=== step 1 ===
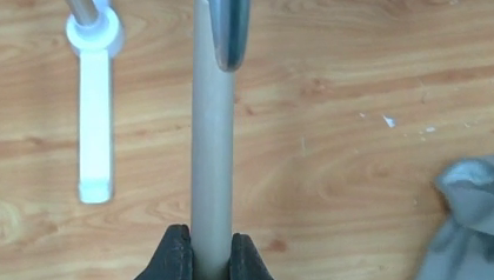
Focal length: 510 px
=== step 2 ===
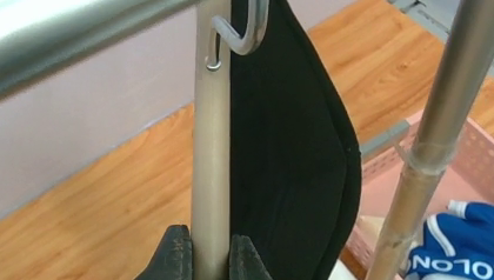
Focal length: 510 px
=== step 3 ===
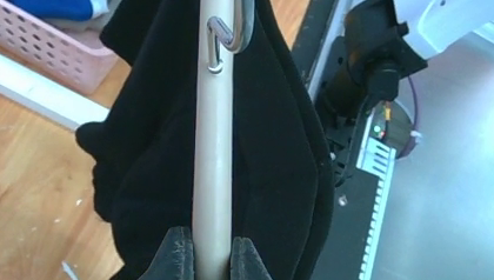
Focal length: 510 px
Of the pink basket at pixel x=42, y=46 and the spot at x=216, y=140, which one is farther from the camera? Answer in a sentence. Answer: Of the spot at x=216, y=140 and the pink basket at pixel x=42, y=46, the one sitting further away is the pink basket at pixel x=42, y=46.
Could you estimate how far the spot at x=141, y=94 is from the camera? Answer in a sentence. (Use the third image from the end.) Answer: The spot at x=141, y=94 appears at a camera distance of 21.2 inches.
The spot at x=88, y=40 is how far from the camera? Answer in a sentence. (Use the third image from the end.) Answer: The distance from the camera to the spot at x=88, y=40 is 20.7 inches.
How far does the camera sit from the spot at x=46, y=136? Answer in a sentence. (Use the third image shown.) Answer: Relative to the camera, the spot at x=46, y=136 sits at a depth of 19.0 inches.
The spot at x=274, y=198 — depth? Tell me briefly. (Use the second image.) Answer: The depth of the spot at x=274, y=198 is 8.3 inches.
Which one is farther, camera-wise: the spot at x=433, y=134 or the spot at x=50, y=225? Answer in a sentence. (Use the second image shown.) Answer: Between the spot at x=433, y=134 and the spot at x=50, y=225, the one lying at greater depth is the spot at x=50, y=225.
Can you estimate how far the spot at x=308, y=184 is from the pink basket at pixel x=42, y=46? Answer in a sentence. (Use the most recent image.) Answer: The 3D distance between the pink basket at pixel x=42, y=46 and the spot at x=308, y=184 comes to 14.1 inches.
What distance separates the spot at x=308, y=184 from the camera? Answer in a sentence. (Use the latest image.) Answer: The photo places the spot at x=308, y=184 at a depth of 8.3 inches.
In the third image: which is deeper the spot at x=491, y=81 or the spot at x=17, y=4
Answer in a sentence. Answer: As for the spot at x=491, y=81 and the spot at x=17, y=4, the farther away is the spot at x=491, y=81.
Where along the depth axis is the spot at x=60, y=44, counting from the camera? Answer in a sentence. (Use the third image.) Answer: The camera sees the spot at x=60, y=44 at a depth of 18.1 inches.
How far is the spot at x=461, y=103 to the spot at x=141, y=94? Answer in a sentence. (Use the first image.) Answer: The distance of the spot at x=461, y=103 from the spot at x=141, y=94 is about 13.2 inches.
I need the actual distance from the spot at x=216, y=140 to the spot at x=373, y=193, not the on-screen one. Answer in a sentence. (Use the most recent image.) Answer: The vector from the spot at x=216, y=140 to the spot at x=373, y=193 has a length of 18.9 inches.
